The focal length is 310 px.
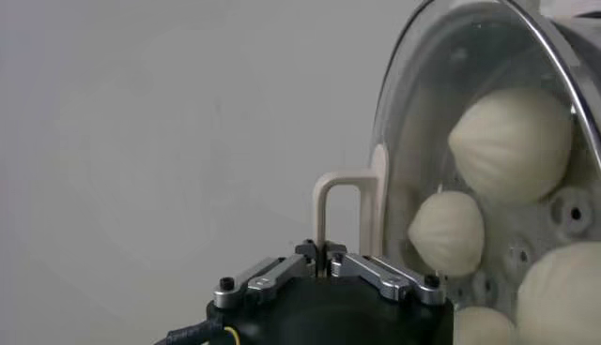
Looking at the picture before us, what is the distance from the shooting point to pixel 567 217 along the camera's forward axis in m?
0.18

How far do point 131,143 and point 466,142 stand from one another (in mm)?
516

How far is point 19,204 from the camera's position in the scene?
535mm

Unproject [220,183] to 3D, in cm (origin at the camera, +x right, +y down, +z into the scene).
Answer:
(-14.1, 1.3, 52.4)

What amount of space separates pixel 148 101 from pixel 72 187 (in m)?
0.20

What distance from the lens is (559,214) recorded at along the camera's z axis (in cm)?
19.0

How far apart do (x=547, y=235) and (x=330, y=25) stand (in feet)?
1.45

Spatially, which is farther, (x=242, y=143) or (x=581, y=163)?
(x=242, y=143)

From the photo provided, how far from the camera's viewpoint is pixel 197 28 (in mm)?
513

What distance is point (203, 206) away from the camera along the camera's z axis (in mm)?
526

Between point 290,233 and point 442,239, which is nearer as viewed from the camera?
point 442,239

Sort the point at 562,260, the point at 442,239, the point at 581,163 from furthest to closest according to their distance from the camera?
the point at 442,239, the point at 581,163, the point at 562,260

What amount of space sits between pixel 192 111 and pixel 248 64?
0.12 meters

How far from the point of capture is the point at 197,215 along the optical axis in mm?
527

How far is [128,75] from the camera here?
519mm

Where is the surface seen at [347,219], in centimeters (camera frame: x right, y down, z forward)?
(7.6, 7.6, 52.8)

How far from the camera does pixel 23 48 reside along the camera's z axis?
516 mm

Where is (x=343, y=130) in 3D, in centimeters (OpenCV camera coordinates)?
(6.7, -7.5, 52.0)

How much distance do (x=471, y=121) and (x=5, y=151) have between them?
0.71 m

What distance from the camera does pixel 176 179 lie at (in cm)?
52.5

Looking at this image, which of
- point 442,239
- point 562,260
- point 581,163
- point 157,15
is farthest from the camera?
point 157,15

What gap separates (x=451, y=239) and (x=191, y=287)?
446 mm

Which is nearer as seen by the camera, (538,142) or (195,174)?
(538,142)
